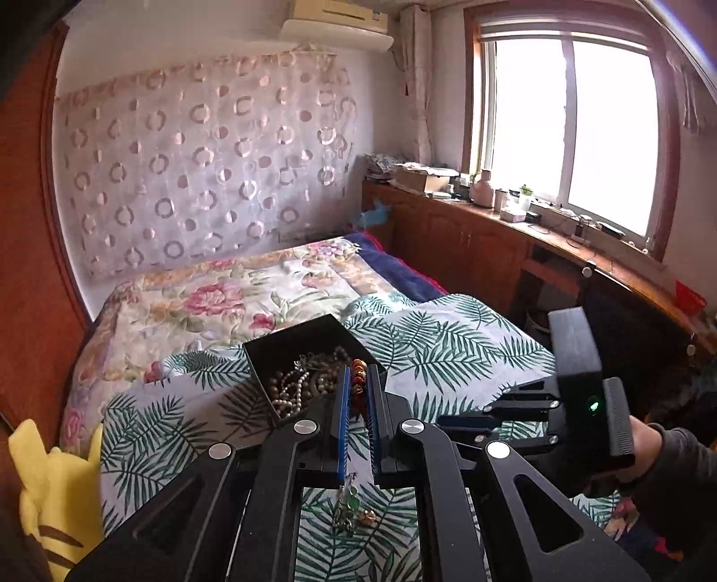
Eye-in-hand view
Q: Estimate depth: the wooden cabinet at pixel <470, 233>.
A: About 145 cm
Q: Quick one: depth of the black open box at pixel <313, 340>?
A: About 37 cm
Q: What is the distance between the camera and the point at <344, 78>?
A: About 162 cm
Q: Does the floral quilt at pixel <224, 295> appear deeper in the image than the point at <357, 526>? Yes or no?
A: Yes
